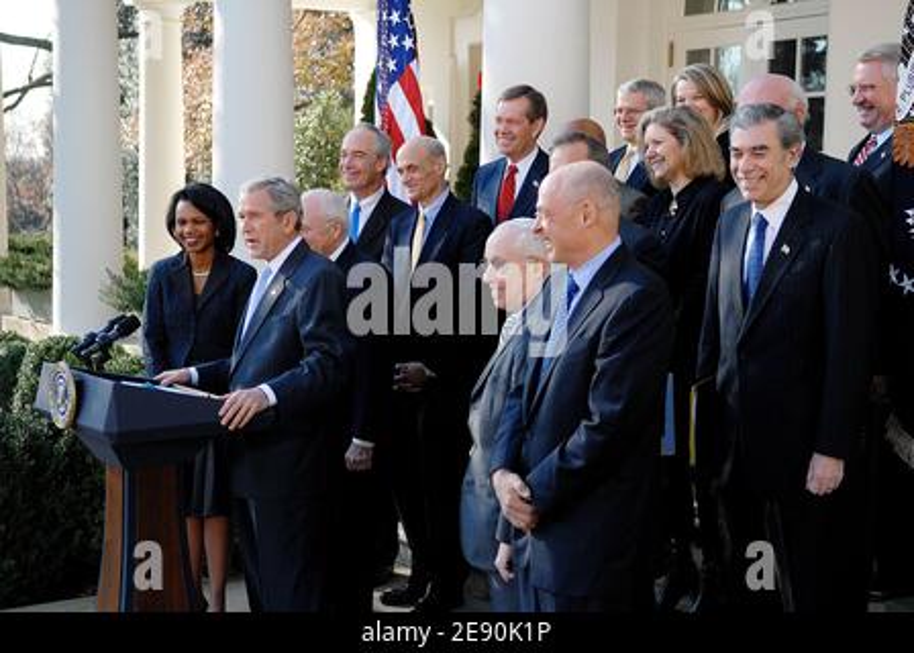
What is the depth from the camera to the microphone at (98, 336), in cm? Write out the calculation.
Opposite edges: (71, 353), (133, 316)
Actual span parallel to the image plane: about 31.2 cm
Span in pixels = sqrt((133 - 71)^2 + (353 - 316)^2) = 72 px
Focal length: about 1220 px
Distance from the camera = focal length * actual span / span in pixels = 1220 * 31.2 / 72 = 528.7 cm
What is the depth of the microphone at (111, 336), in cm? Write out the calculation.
Opposite edges: (76, 355), (138, 317)
Actual span parallel to the image plane: about 31.4 cm
Span in pixels = sqrt((138 - 76)^2 + (355 - 317)^2) = 73 px
Distance from the camera = focal length * actual span / span in pixels = 1220 * 31.4 / 73 = 524.8 cm
